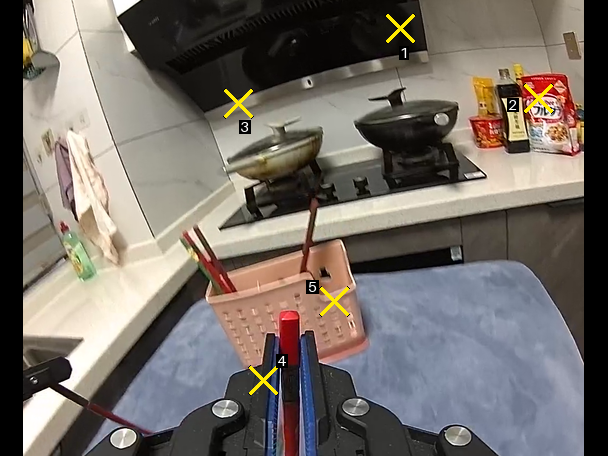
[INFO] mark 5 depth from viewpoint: 40.5 cm.
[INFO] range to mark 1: 92.1 cm.
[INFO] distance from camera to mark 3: 121.1 cm.
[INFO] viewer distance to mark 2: 77.2 cm.
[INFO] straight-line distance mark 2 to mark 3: 106.8 cm.
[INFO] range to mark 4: 8.6 cm.
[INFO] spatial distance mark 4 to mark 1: 114.8 cm.
